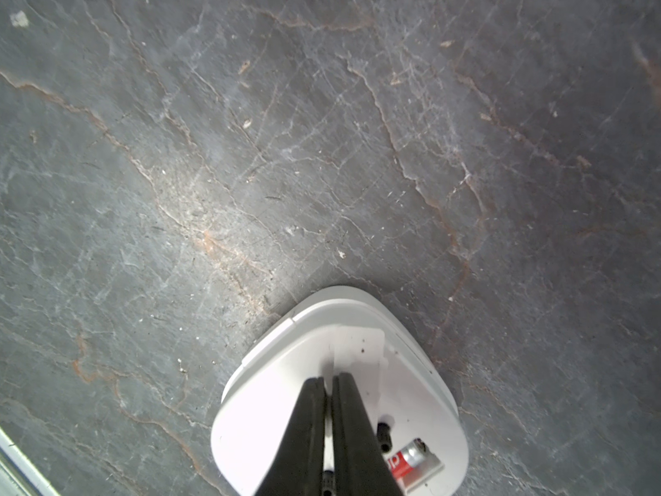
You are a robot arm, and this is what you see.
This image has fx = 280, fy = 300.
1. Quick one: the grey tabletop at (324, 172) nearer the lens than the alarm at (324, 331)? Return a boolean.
false
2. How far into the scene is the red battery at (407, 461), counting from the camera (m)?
approx. 0.11 m
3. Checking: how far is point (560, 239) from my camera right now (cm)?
approx. 13 cm
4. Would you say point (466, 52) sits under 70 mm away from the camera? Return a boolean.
false
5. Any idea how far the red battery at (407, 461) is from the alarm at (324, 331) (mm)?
approx. 63 mm
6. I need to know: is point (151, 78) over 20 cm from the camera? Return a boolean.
false
